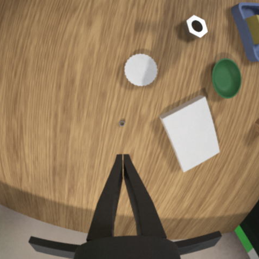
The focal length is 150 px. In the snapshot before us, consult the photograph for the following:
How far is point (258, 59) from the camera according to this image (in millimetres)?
227

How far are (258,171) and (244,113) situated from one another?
229mm

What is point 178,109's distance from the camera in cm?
26.5

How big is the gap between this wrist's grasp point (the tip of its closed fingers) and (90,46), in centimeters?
20.3

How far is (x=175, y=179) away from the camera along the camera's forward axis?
13.27 inches

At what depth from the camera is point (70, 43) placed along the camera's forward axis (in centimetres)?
23.1

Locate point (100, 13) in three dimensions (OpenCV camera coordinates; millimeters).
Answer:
(-47, -207, 217)

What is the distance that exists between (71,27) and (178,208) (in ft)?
1.608

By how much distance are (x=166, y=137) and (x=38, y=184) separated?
32.4 cm

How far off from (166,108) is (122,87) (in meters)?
0.091

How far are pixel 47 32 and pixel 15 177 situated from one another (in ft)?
1.180

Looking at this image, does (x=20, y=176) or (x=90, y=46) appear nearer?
(x=90, y=46)

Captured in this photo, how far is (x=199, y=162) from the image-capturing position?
11.77 inches

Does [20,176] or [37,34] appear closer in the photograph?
[37,34]

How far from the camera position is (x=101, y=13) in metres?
0.217

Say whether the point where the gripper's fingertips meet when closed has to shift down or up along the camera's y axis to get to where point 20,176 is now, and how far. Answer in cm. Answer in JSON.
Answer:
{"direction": "down", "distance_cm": 8.5}

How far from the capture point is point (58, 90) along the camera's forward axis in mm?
257

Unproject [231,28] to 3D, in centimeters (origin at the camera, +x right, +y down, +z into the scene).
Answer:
(22.4, -21.4, 23.2)

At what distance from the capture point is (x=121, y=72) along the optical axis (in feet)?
0.839

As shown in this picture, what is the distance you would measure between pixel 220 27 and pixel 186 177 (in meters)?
0.342

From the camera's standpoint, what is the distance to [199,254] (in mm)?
369

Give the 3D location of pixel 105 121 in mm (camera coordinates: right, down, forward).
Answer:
(-44, -16, 282)

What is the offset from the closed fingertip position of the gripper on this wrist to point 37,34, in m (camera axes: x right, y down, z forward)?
(-0.163, -0.222, 0.040)
